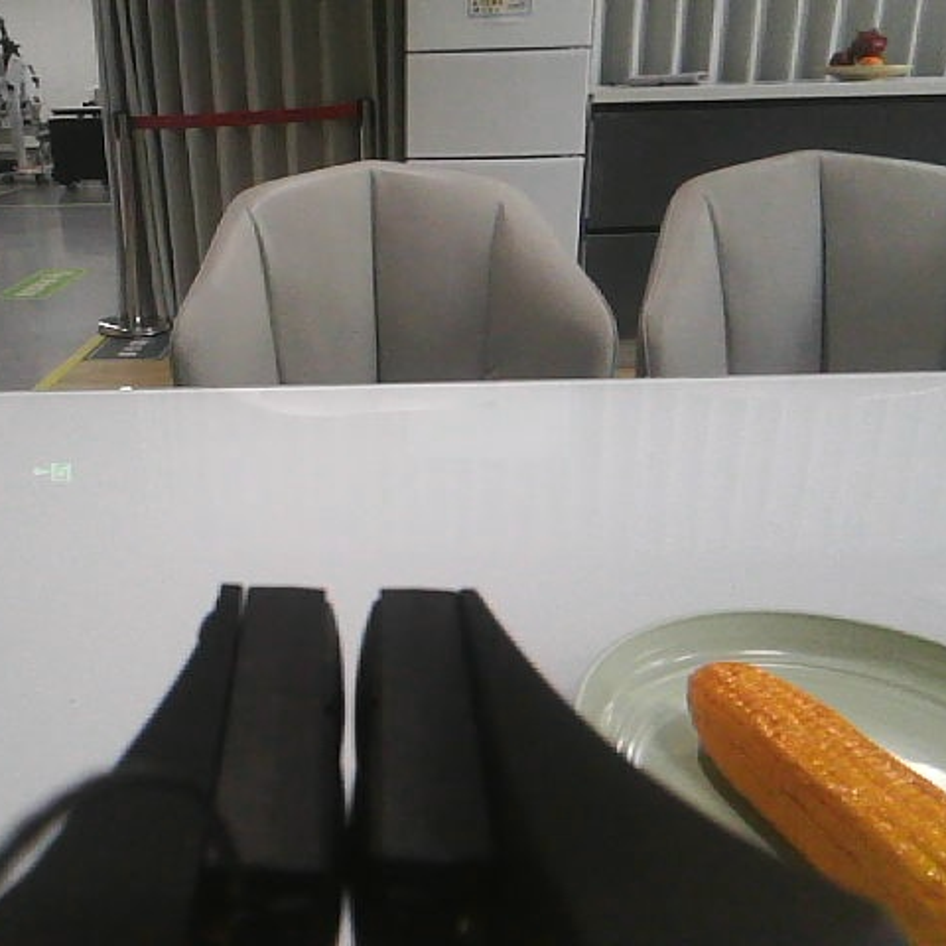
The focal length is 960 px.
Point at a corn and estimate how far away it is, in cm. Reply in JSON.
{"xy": [883, 832], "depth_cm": 30.1}
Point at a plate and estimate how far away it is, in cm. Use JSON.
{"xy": [905, 688], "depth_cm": 41.7}
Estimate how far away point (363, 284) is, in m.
1.167
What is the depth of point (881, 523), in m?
0.597
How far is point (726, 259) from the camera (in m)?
1.136
